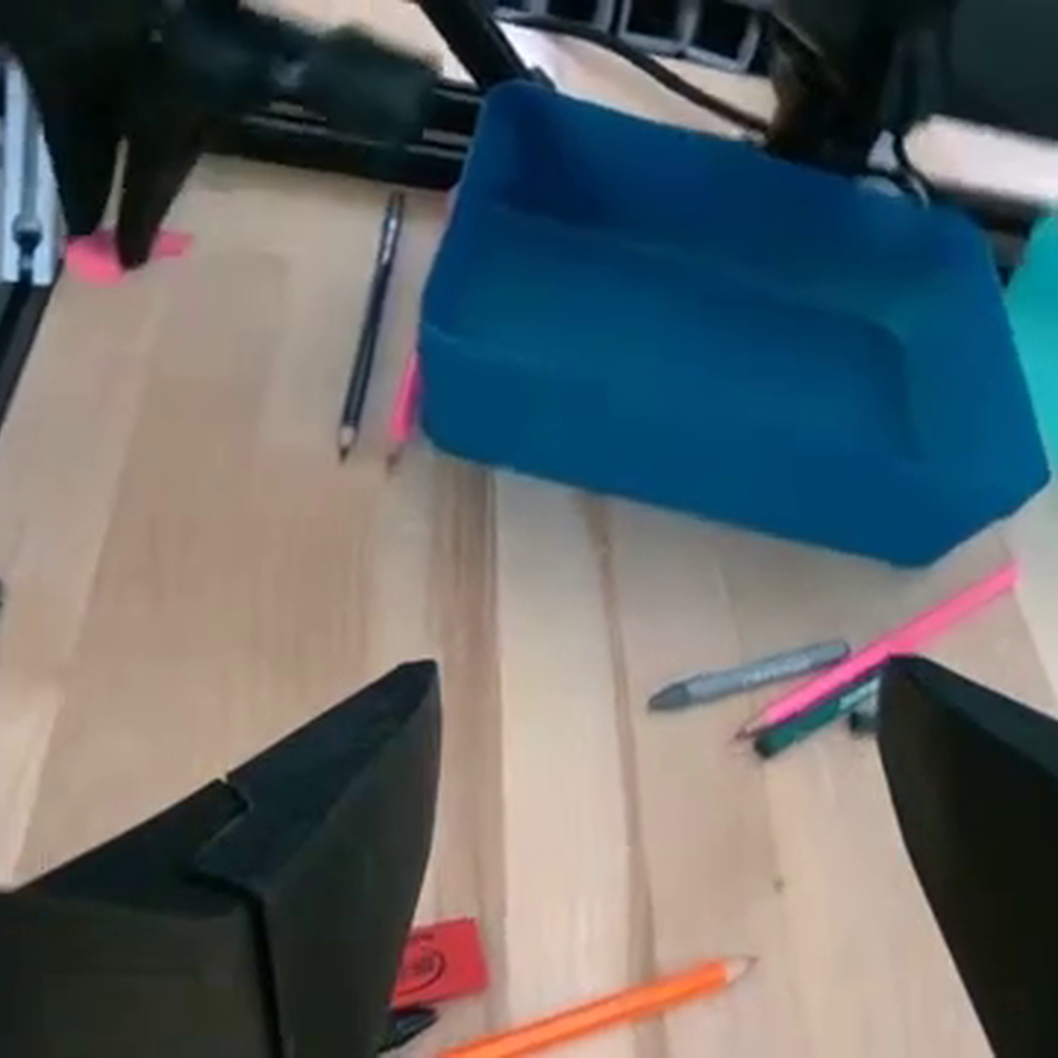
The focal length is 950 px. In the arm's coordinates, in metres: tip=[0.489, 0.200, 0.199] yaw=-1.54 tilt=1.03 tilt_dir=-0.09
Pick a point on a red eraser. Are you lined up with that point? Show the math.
Red eraser: at (436, 962)
Spot straight below the gripper: (455, 1032)
Error right in the image ≈ -0.008 m
Error up in the image ≈ 0.016 m
Image right, in the arm's axes = (cos(yaw), sin(yaw)) = (cos(-1.54), sin(-1.54)) = (0.031, -1.000)
Image up, in the arm's axes = (-sin(yaw), cos(yaw)) = (1.000, 0.031)
Move = error right × image right + error up × image up = -0.008 × (0.031, -1.000) + 0.016 × (1.000, 0.031) = (0.016, 0.008) m
New position = tip + move = (0.489, 0.200) + (0.016, 0.008) = (0.505, 0.208) m
Distance to move = √(0.016² + 0.008²) = 0.018 m
Lined up (within 0.02 m)? 0.018 < 0.02, so yes
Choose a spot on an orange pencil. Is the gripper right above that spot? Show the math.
Orange pencil: at (592, 1012)
Spot straight below the gripper: (455, 1032)
Error right in the image ≈ 0.039 m
Error up in the image ≈ 0.007 m
Image right, in the arm's axes = (cos(yaw), sin(yaw)) = (cos(-1.54), sin(-1.54)) = (0.031, -1.000)
Image up, in the arm's axes = (-sin(yaw), cos(yaw)) = (1.000, 0.031)
Move = error right × image right + error up × image up = 0.039 × (0.031, -1.000) + 0.007 × (1.000, 0.031) = (0.008, -0.039) m
New position = tip + move = (0.489, 0.200) + (0.008, -0.039) = (0.497, 0.161) m
Distance to move = √(0.008² + (-0.039)²) = 0.040 m
Lined up (within 0.02 m)? 0.040 ≥ 0.02, so no
